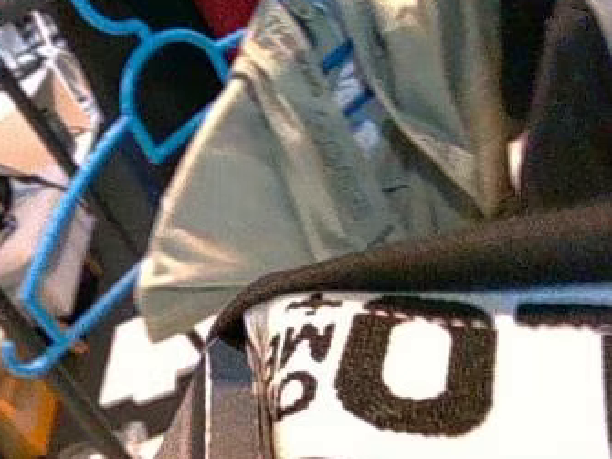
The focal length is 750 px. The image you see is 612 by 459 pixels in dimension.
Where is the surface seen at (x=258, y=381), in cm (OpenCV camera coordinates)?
(-0.5, 1.7, 8.3)

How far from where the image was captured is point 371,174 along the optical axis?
1.457 ft

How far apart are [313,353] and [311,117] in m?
0.35

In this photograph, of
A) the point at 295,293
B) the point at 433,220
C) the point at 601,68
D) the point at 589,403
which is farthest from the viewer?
the point at 433,220

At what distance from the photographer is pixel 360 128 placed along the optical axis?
1.495 ft

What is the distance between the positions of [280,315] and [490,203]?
43.8 centimetres

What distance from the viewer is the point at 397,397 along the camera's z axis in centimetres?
6.9

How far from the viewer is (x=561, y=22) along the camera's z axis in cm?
35.4

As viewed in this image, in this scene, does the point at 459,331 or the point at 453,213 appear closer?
the point at 459,331

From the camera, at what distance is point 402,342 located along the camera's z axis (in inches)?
2.78

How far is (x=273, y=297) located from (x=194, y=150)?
0.31 m

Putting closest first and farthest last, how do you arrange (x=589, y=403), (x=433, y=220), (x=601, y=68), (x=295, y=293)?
(x=589, y=403) < (x=295, y=293) < (x=601, y=68) < (x=433, y=220)

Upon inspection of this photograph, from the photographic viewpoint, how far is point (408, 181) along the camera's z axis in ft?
1.57

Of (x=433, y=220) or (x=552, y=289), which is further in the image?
(x=433, y=220)

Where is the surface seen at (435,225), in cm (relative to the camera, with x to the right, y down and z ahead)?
(8.1, -0.2, 49.2)

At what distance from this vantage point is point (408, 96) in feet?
1.54

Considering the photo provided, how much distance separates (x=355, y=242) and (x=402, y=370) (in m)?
0.38

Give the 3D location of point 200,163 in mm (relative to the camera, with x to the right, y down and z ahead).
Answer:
(-55, -34, 386)

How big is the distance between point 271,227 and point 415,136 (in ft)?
0.36

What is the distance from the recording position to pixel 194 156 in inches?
15.16

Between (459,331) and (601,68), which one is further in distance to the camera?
(601,68)

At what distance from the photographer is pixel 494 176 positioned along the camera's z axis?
50.8 centimetres
